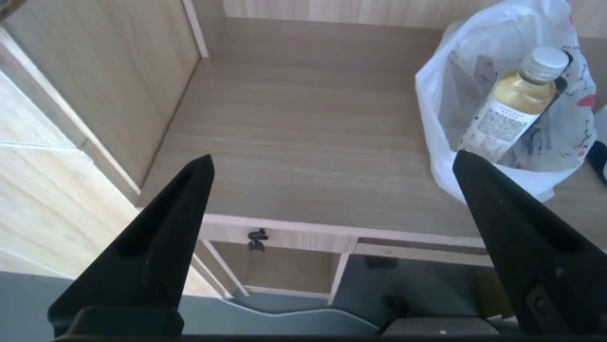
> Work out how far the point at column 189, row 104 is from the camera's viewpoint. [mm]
Roughly 518 millimetres
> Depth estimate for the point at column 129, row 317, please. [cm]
Roughly 6.7 centimetres
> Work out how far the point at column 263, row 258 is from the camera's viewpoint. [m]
Roughly 0.956 metres
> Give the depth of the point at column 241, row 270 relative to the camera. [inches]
Roughly 34.0 inches
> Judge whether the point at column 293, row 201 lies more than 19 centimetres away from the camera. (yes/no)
Yes
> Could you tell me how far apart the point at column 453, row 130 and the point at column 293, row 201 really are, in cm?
Roughly 27.1 centimetres
